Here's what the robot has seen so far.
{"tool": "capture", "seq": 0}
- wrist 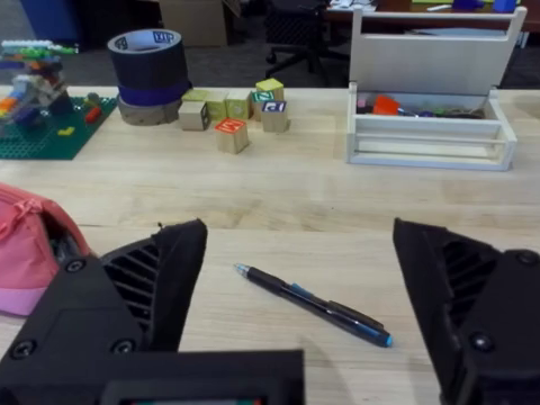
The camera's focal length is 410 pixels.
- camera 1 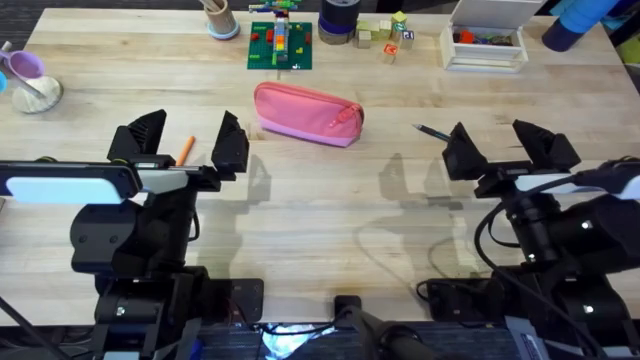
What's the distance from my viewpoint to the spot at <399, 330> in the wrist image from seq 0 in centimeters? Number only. 31.1
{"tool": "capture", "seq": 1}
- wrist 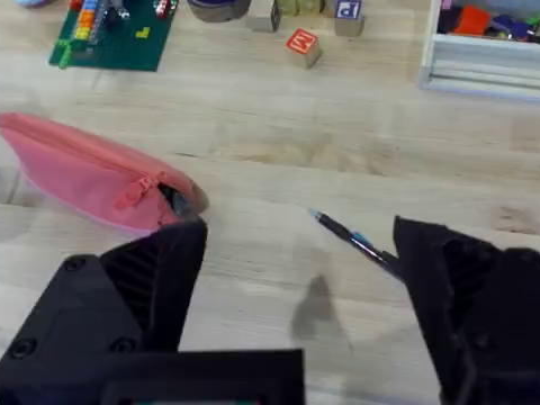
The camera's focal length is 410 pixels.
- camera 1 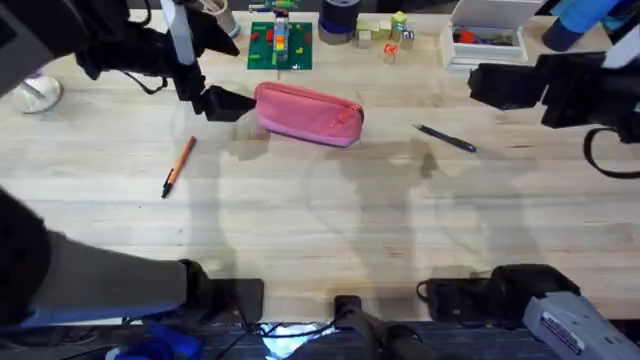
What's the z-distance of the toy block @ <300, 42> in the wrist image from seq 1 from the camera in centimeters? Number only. 48.0
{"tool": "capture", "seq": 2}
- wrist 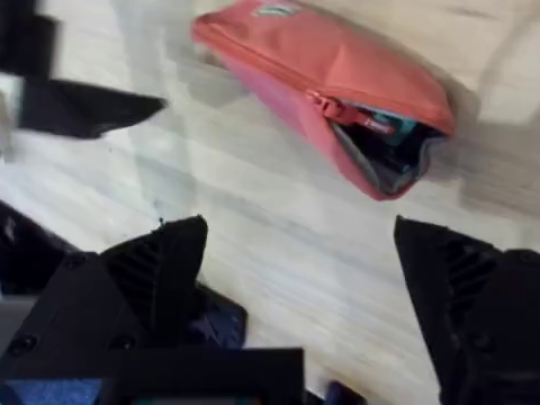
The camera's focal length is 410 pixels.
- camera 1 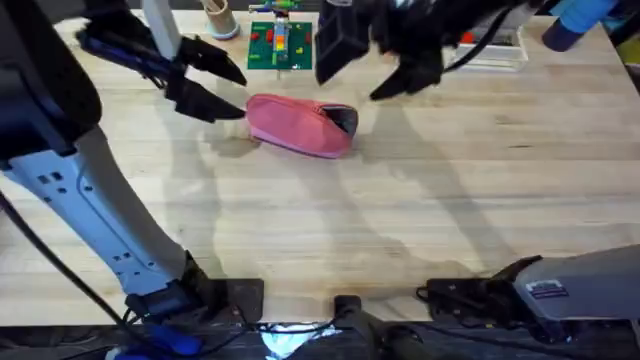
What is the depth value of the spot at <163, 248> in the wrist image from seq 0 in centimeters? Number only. 15.7
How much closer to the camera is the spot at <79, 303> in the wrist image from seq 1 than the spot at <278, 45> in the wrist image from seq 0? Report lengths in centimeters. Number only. 272.3
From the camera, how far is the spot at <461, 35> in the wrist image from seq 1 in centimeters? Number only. 43.3
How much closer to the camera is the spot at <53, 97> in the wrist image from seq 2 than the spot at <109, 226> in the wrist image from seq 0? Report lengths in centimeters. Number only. 11.0
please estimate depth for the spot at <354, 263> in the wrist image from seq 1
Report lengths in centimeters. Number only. 42.0
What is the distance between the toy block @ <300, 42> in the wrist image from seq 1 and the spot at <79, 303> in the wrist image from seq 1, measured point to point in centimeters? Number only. 42.7
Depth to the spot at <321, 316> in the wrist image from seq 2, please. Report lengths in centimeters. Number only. 46.8
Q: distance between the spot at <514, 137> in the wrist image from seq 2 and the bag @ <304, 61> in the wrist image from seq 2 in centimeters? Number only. 17.0
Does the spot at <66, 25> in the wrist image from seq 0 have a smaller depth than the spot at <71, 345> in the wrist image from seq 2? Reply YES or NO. NO
